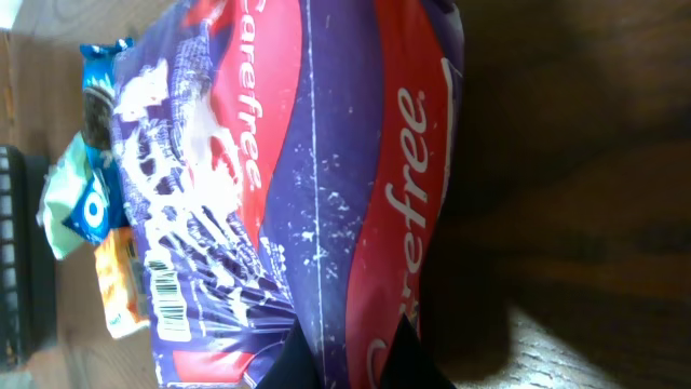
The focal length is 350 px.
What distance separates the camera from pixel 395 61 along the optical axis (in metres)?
0.064

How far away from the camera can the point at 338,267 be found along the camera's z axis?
2.55 inches

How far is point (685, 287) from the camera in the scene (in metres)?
0.075

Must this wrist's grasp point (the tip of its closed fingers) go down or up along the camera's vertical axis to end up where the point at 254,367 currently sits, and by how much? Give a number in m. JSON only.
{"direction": "down", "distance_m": 0.022}

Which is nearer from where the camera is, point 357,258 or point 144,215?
point 357,258

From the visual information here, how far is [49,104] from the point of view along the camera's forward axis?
1.710 ft

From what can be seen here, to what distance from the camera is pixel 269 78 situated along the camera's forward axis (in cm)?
6.9

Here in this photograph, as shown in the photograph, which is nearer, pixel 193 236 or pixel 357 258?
pixel 357 258

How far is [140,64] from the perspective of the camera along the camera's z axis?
0.114 meters

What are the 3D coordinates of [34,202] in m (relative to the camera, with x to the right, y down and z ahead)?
(-0.472, 0.015, 0.531)

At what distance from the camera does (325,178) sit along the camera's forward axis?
0.210ft

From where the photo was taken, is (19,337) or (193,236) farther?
(19,337)

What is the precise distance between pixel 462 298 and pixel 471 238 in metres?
0.019

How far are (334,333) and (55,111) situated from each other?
0.607 metres

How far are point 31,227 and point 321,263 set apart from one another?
664 millimetres

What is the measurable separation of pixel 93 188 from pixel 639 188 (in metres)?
0.333

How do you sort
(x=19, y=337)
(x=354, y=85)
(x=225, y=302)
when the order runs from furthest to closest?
1. (x=19, y=337)
2. (x=225, y=302)
3. (x=354, y=85)

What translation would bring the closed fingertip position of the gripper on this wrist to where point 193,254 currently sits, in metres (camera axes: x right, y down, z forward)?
(-0.048, -0.015, 0.018)

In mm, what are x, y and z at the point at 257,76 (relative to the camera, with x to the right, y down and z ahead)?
(-17, -23, 70)

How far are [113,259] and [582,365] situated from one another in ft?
0.916

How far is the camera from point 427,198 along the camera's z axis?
0.071 meters

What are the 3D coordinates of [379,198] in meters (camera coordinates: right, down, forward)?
(0.007, 0.001, 0.065)

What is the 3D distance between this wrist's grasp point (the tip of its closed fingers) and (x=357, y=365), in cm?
3.1

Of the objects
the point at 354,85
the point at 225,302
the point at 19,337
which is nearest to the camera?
the point at 354,85

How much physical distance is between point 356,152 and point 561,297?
69 mm

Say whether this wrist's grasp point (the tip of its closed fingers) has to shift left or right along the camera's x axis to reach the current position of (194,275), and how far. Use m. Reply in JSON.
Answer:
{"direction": "left", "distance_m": 0.049}

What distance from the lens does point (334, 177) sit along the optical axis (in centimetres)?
6.4
